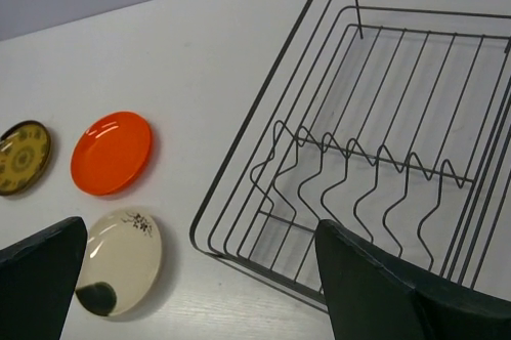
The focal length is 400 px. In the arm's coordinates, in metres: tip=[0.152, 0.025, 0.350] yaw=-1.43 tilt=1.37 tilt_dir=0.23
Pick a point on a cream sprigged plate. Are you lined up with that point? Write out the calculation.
Cream sprigged plate: at (121, 262)
Where the gripper would land, going straight down: (341, 329)
Offset right in the image ~ -0.287 m
Offset up in the image ~ 0.102 m
Image right, in the arm's axes = (cos(yaw), sin(yaw)) = (cos(-1.43), sin(-1.43)) = (0.140, -0.990)
Image up, in the arm's axes = (-sin(yaw), cos(yaw)) = (0.990, 0.140)
Move = offset right * image right + offset up * image up = -0.287 * (0.140, -0.990) + 0.102 * (0.990, 0.140) = (0.061, 0.298) m
New position = tip + move = (0.152, 0.025) + (0.061, 0.298) = (0.213, 0.323) m
Distance to move = sqrt(0.061**2 + 0.298**2) = 0.304 m
Lined up (within 0.02 m)? 0.304 >= 0.02, so no
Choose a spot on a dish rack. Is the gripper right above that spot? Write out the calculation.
Dish rack: at (385, 123)
Where the gripper would land, going straight down: (341, 329)
Offset right in the image ~ 0.087 m
Offset up in the image ~ 0.240 m
Image right, in the arm's axes = (cos(yaw), sin(yaw)) = (cos(-1.43), sin(-1.43)) = (0.140, -0.990)
Image up, in the arm's axes = (-sin(yaw), cos(yaw)) = (0.990, 0.140)
Move = offset right * image right + offset up * image up = 0.087 * (0.140, -0.990) + 0.240 * (0.990, 0.140) = (0.250, -0.053) m
New position = tip + move = (0.152, 0.025) + (0.250, -0.053) = (0.402, -0.028) m
Distance to move = sqrt(0.250**2 + (-0.053)**2) = 0.256 m
Lined up (within 0.02 m)? 0.256 >= 0.02, so no
